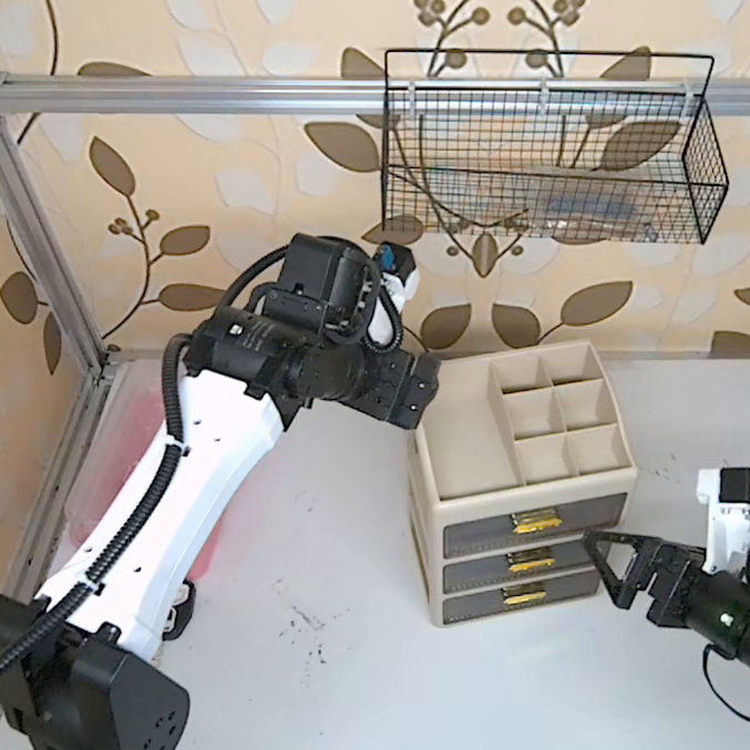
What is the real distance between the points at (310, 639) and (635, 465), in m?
0.42
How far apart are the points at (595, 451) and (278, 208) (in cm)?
54.9
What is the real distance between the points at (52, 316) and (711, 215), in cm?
90.3
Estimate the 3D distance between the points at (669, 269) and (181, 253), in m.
0.68
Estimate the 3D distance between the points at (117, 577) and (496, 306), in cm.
83.6
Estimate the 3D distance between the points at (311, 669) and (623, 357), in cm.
65.7
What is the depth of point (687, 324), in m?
1.22
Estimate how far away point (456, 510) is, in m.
0.78
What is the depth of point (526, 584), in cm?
89.2
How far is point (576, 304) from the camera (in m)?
1.20
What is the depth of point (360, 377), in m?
0.68
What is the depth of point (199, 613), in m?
0.98
